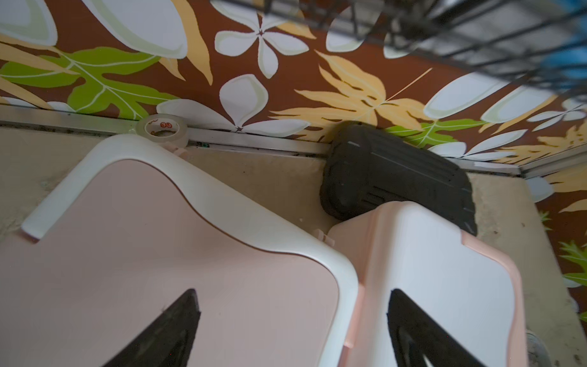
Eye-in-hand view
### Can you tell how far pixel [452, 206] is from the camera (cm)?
The depth is 33.0 cm.

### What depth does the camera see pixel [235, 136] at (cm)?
Looks like 35.5 cm.

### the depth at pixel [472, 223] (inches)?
Pixel [472, 223] sits about 13.1 in away.

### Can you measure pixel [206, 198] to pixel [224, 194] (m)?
0.012 m

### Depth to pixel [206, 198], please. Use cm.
I'd say 14.6 cm.

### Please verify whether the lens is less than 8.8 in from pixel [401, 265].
Yes

